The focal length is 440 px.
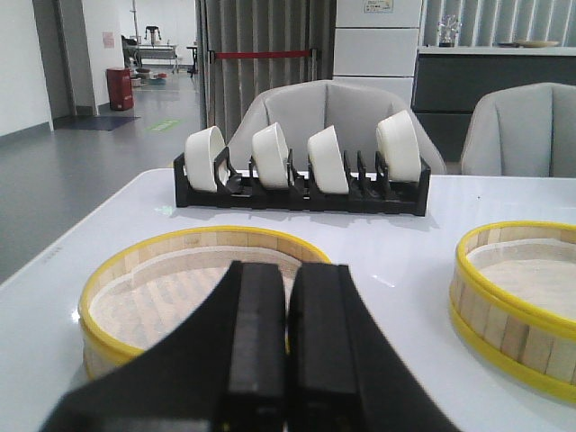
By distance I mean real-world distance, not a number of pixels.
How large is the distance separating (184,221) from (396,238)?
31.0 cm

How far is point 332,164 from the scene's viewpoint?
26.30 inches

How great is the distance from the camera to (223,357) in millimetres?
77

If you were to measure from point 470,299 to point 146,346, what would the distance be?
0.933ft

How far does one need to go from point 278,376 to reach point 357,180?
72.4cm

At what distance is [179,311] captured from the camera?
40.7 cm

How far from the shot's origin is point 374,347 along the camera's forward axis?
0.083m

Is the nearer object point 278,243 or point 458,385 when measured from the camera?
point 458,385

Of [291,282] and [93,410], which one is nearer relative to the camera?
[93,410]

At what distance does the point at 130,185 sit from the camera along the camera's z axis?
2.683ft

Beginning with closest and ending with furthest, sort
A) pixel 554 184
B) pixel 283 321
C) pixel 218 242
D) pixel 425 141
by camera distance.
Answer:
pixel 283 321
pixel 218 242
pixel 554 184
pixel 425 141

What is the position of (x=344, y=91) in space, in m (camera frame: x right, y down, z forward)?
(0.130, -0.245, 1.034)

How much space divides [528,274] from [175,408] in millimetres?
490

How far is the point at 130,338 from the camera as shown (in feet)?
1.215

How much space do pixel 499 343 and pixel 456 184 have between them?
519 millimetres

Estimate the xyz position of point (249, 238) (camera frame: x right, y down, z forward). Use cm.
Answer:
(-4.3, 4.7, 48.7)

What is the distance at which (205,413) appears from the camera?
6.3 cm

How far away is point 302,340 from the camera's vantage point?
84mm

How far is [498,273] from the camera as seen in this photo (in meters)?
0.470

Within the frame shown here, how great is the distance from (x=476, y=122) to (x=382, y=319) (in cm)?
72.7

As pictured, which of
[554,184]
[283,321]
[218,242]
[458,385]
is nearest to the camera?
[283,321]

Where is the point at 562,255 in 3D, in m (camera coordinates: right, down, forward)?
(0.307, 0.066, 0.499)

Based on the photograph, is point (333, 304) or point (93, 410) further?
point (333, 304)
